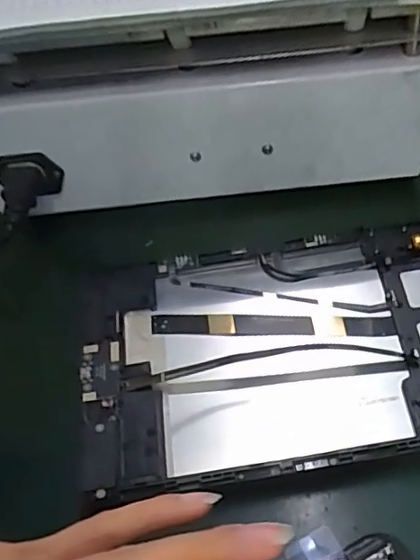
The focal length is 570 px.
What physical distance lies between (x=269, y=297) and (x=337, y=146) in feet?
0.391

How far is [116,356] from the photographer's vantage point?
1.115ft

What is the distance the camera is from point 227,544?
6.03 inches

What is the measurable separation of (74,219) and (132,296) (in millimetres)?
109

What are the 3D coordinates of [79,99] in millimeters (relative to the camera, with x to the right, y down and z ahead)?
(-75, -104, 372)

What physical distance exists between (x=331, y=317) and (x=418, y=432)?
0.086m

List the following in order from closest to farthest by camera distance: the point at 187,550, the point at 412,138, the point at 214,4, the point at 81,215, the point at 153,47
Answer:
the point at 187,550
the point at 214,4
the point at 153,47
the point at 412,138
the point at 81,215

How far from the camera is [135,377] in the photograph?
32.6 cm

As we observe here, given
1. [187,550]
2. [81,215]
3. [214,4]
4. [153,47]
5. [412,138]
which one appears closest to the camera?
[187,550]

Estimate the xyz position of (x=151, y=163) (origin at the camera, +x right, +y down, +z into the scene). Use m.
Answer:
(-0.037, -0.075, 0.402)

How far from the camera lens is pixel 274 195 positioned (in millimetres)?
423

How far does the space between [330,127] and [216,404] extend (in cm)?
19.2

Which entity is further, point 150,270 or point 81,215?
point 81,215

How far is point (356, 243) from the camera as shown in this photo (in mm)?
362

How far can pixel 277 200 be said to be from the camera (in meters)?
0.423

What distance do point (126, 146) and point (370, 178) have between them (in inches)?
6.60

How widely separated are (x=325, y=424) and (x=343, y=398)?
1.9 centimetres

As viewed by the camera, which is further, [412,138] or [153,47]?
[412,138]

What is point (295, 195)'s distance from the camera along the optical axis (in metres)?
0.422

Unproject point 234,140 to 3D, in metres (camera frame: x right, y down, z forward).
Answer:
(0.017, -0.088, 0.388)

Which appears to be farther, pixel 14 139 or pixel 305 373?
pixel 14 139

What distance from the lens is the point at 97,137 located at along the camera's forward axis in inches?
15.19

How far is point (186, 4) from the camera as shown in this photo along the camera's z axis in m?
0.312
